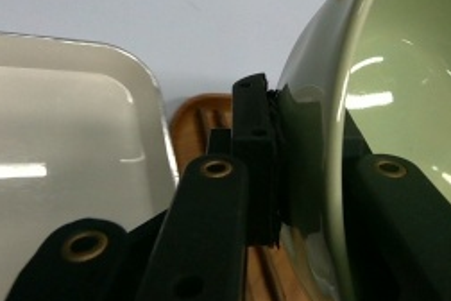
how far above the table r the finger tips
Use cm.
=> 10.9 cm
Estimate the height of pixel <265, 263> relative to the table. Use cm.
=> 0.0 cm
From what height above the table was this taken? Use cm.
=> 18.8 cm
